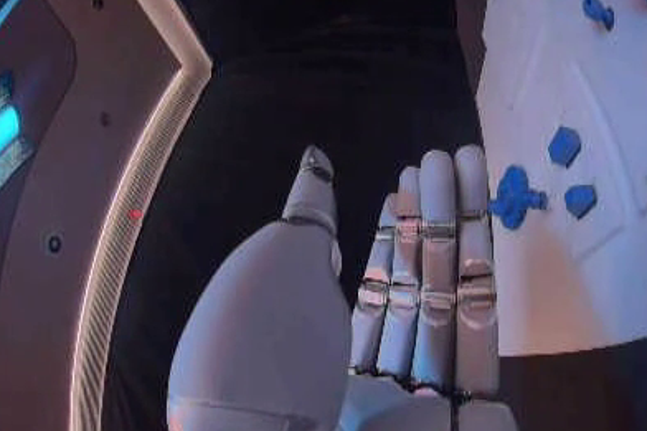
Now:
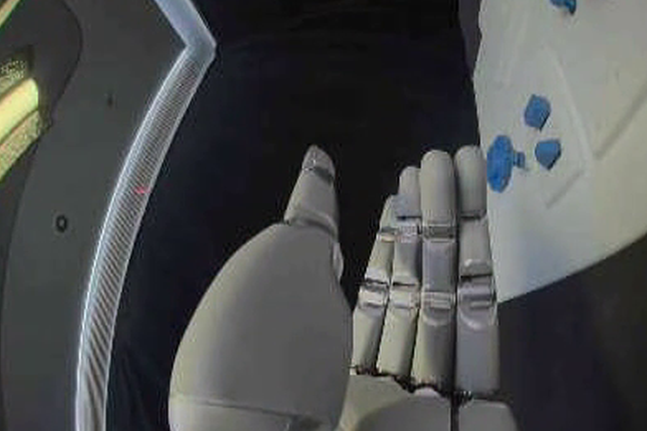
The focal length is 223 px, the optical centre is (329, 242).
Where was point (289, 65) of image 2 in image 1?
[285, 85]
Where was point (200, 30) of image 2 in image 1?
[196, 50]
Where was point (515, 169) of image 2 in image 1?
[534, 209]
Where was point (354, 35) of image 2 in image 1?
[350, 54]
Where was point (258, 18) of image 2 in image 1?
[254, 38]
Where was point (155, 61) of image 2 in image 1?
[152, 80]
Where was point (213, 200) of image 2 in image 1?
[207, 225]
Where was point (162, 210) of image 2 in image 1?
[157, 233]
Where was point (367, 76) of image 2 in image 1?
[364, 96]
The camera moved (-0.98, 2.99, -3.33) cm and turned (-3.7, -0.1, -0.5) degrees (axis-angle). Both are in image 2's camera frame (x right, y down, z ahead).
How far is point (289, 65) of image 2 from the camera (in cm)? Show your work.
In image 1: (285, 85)
Lens distortion: too large to triangulate
Depth by eye ≈ 108.9 cm
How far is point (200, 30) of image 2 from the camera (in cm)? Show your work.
In image 1: (196, 50)
Lens distortion: too large to triangulate
Depth by eye ≈ 136.1 cm
